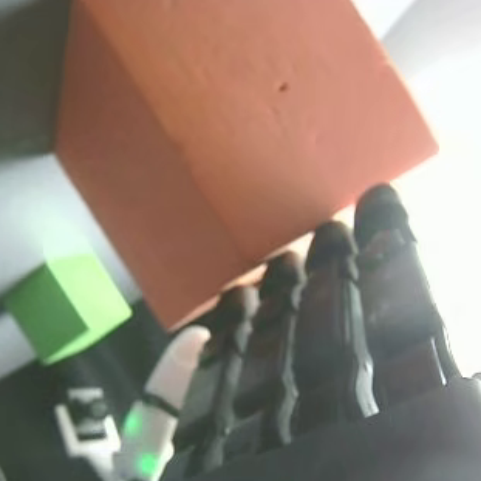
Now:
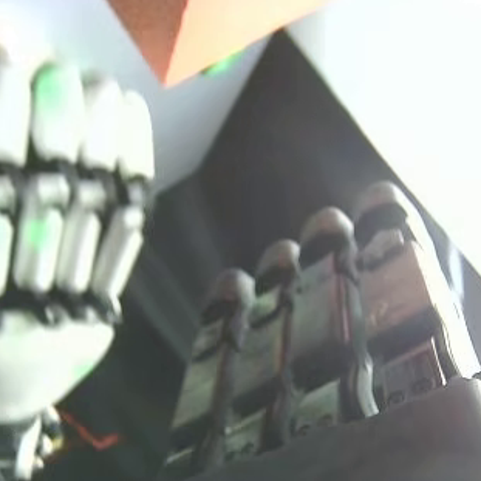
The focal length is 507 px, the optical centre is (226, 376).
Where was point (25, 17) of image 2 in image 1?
[53, 227]
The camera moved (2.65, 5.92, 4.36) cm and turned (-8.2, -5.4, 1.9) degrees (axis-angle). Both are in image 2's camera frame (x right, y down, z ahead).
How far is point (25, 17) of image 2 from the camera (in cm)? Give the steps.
Same point in image 1: (53, 227)
Lens distortion: small
Corrected for the turn = (53, 227) rotated by (8.2, 5.4, -1.9) degrees = (91, 155)
Disparity in y = 155 - 17 = 138 px
Pixels from centre = 155 - 376 = -221 px
Depth = (focal length * move down - pixels from centre * move ahead) / disparity = (507 * 5.92 - (-221) * 4.36) / 138 = (3001.44 - (-963.56)) / 138 = 3965 / 138 = 28.7 cm
